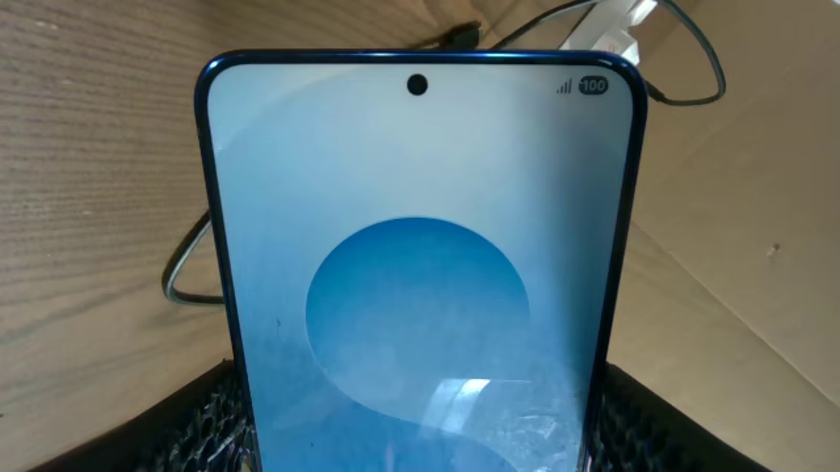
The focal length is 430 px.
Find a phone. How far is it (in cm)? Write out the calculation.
Location: (421, 172)
Opposite edges: (219, 261), (621, 261)
Size in pixels = 621 - 219 = 402 px
True size ≈ 7.2 cm
Depth = focal length · true size / size in pixels = 430 · 7.2 / 402 = 7.7 cm
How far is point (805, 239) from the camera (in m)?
0.65
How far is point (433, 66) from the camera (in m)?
0.07
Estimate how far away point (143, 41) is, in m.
0.13
